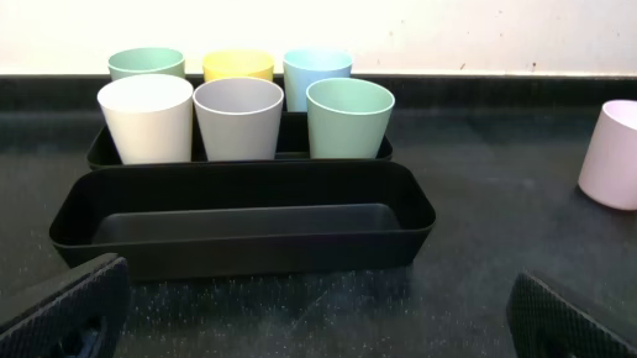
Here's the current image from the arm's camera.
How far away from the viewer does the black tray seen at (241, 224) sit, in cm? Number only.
32.4
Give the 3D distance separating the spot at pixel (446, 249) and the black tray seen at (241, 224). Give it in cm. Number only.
16.4
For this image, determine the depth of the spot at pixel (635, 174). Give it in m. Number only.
0.361
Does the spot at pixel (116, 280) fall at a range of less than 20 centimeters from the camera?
yes
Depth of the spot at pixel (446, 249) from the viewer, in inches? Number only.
12.7
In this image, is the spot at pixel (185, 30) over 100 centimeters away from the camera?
no
